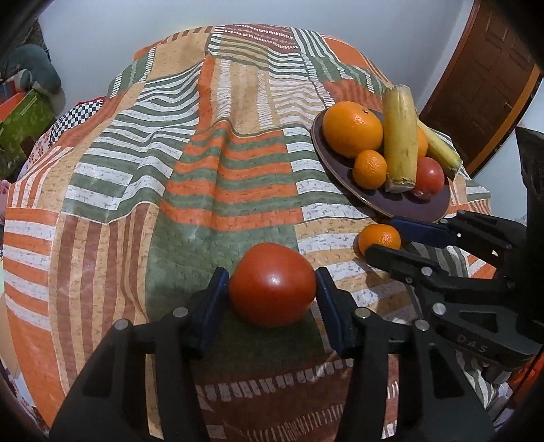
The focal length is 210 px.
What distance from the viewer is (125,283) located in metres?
0.110

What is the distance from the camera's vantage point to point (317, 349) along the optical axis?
0.111m

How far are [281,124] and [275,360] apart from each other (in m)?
0.223

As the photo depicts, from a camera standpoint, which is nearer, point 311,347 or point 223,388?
point 223,388

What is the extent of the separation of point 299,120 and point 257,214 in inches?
5.04

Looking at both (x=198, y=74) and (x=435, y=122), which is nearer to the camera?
(x=198, y=74)

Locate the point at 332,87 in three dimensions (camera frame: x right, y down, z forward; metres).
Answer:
(0.102, -0.228, 0.298)

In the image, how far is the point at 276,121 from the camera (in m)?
0.224

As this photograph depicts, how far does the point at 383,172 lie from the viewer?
0.169 metres

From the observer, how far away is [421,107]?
1531 mm

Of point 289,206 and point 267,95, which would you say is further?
point 267,95

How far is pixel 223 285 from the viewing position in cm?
10.1

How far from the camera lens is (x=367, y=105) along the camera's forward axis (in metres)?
0.320

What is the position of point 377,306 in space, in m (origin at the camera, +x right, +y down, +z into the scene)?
(0.076, 0.064, 0.129)

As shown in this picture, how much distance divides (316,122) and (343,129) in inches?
1.77

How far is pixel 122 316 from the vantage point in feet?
0.345

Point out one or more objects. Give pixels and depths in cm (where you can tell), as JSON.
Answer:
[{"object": "red tomato", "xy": [272, 283], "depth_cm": 9.5}, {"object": "wooden door", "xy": [490, 85]}]

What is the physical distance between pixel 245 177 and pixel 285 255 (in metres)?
0.097
